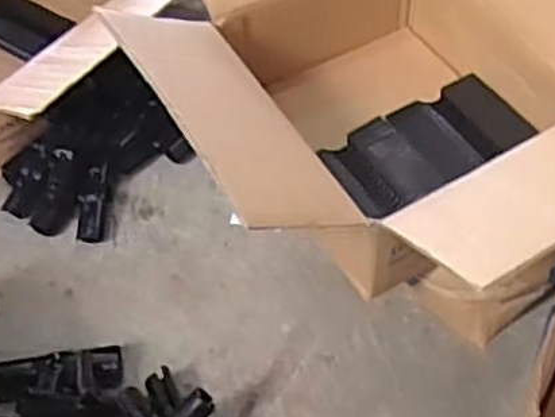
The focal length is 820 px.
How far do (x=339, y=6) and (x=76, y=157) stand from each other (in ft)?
1.258

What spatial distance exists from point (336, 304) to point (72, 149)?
0.393m

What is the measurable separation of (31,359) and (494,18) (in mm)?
617

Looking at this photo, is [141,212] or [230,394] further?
[141,212]

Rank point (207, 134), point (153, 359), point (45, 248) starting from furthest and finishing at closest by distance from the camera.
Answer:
point (45, 248)
point (153, 359)
point (207, 134)

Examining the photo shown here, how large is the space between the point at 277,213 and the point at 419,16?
1.461 ft

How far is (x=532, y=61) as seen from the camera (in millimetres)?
835

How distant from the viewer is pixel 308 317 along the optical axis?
0.932m

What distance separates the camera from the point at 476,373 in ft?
2.910

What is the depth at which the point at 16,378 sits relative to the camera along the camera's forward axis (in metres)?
0.883

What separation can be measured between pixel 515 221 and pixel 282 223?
0.610ft

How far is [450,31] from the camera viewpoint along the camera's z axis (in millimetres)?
944

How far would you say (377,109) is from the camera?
0.915 meters

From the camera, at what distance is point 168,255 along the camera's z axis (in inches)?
39.67

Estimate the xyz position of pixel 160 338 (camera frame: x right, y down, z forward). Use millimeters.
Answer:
(-129, 144, 932)

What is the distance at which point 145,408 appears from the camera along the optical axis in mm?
823

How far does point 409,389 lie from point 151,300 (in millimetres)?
312

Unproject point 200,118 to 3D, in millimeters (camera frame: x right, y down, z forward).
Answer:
(-63, -75, 687)

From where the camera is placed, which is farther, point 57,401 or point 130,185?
point 130,185

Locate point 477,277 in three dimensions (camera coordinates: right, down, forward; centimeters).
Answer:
(15.0, 5.2, 60.6)

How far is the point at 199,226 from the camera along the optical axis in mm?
1034

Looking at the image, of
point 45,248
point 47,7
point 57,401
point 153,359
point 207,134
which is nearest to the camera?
point 207,134

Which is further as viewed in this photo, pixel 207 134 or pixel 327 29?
pixel 327 29
